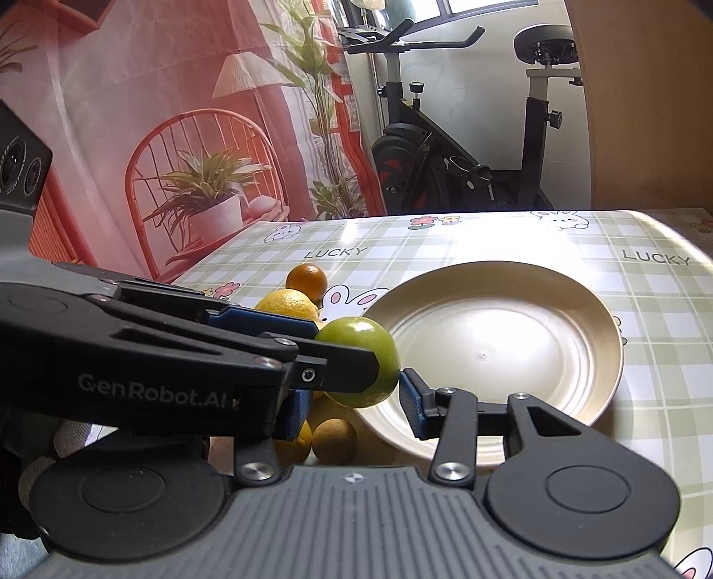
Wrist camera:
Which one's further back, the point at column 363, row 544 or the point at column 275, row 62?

the point at column 275, row 62

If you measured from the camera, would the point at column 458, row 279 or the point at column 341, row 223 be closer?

the point at column 458, row 279

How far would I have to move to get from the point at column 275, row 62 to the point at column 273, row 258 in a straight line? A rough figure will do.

about 26 in

